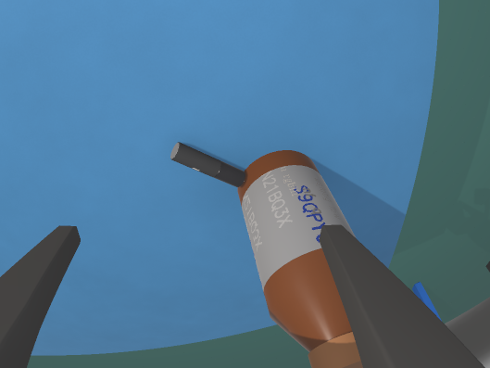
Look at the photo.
Alignment to the bottle, two components please: lateral and vertical. Round it. Don't use digits.
right by four centimetres, then down by two centimetres
How far is pixel 54,15 displaced sideways from the gripper fingers? Round it. Don't use digits.
left by seven centimetres
my fingertips and the battery: how far apart? Round it. Don't use digits.
six centimetres
What's the approach-axis offset to pixel 54,15 from the fingertips? Round it. Don't use digits.
four centimetres
depth from camera for the bottle
Round it. Don't use digits.
thirteen centimetres
